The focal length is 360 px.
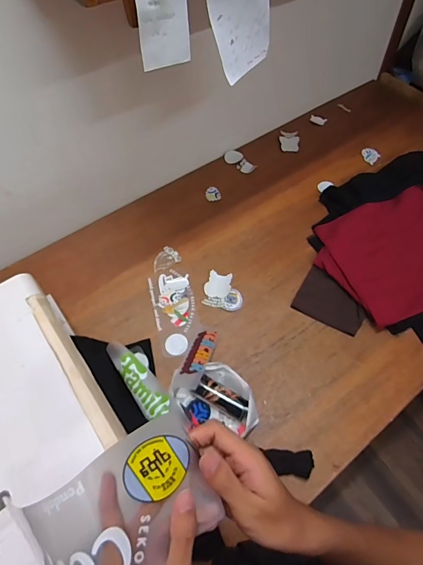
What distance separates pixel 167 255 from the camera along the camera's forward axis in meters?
1.014

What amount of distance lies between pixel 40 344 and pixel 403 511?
145.7cm

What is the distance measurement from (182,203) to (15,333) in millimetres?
590

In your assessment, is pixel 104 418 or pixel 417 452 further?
pixel 417 452

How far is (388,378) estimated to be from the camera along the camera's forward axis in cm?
83.2

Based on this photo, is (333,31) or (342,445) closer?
(342,445)

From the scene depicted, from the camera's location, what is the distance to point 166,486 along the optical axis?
29.6 centimetres

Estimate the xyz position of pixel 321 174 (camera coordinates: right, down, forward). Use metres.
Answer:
(0.363, -0.359, 1.164)

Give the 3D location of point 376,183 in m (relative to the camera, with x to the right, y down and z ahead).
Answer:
(0.530, -0.318, 1.127)

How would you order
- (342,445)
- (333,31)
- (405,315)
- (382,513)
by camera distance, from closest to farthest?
(342,445) < (405,315) < (333,31) < (382,513)

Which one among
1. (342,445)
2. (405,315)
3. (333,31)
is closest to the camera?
(342,445)

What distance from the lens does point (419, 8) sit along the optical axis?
48.32 inches

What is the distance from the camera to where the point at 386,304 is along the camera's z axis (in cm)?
88.8

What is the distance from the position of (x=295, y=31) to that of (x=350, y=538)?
4.478 ft

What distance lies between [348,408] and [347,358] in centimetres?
11.2

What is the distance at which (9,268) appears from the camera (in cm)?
104.3

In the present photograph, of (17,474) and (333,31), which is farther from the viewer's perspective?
(333,31)

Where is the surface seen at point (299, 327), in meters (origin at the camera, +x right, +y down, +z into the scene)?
(0.220, 0.111, 0.895)

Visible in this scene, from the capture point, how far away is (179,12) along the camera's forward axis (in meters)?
0.489

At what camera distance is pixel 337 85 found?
4.269ft

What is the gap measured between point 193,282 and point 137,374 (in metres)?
0.289

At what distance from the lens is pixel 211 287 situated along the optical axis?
95.8 cm

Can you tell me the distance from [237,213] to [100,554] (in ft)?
3.026
